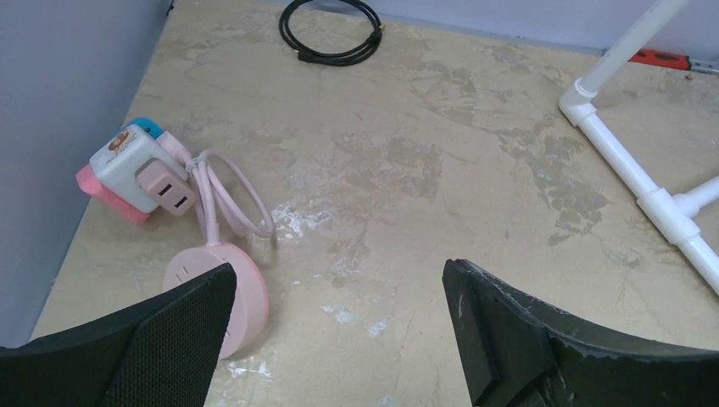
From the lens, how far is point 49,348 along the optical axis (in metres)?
0.063

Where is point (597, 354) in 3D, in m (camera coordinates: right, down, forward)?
(0.038, 0.024, 0.059)

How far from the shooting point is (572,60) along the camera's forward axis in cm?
57.3

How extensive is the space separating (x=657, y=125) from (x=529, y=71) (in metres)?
0.205

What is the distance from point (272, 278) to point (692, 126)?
64.6cm

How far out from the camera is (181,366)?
0.098 m

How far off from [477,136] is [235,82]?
33.0 centimetres

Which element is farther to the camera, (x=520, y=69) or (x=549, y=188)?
(x=520, y=69)

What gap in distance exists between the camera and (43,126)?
0.346m

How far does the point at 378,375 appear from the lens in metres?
0.357

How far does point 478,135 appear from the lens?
1.608ft

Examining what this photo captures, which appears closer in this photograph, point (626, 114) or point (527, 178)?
point (527, 178)

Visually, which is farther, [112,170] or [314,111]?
[314,111]

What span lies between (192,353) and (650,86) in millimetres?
725

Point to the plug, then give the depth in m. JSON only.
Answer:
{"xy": [167, 189], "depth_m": 0.306}

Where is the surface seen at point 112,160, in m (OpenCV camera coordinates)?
(-0.222, -0.040, 0.317)

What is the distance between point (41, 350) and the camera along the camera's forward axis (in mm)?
61

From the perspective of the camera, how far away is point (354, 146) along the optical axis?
18.08 inches

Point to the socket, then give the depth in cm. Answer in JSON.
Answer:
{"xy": [126, 162], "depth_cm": 31.7}

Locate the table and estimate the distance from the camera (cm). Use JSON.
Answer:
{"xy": [408, 170], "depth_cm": 45.4}

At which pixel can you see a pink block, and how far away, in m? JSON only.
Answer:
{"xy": [105, 197], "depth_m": 0.327}

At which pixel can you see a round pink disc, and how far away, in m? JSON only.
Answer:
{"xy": [249, 292], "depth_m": 0.297}
